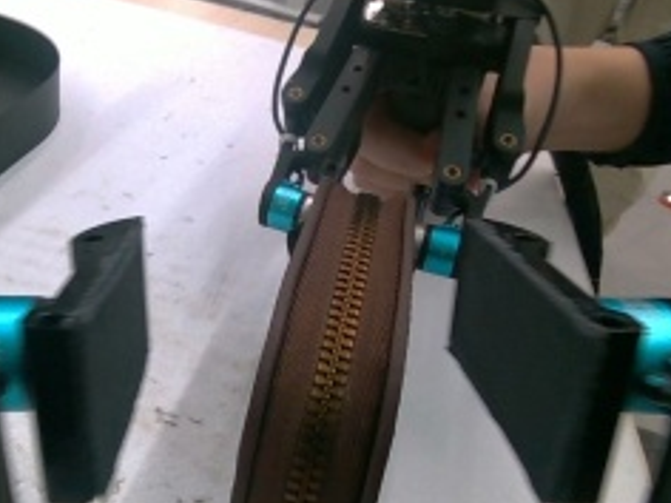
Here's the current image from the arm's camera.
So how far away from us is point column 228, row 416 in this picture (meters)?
From the lens, point column 228, row 416 is about 0.201 meters away.

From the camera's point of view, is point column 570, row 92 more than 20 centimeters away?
yes

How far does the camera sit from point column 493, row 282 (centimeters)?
Point column 493, row 282 lies at roughly 10.3 centimeters from the camera.

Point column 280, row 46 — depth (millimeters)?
Relative to the camera, point column 280, row 46 sits at a depth of 494 millimeters.

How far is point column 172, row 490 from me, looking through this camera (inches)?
In camera coordinates, point column 172, row 490 has a depth of 6.9 inches.

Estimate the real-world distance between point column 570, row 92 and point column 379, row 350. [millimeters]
The vector from point column 570, row 92 to point column 379, row 350 has a length of 260 millimeters.

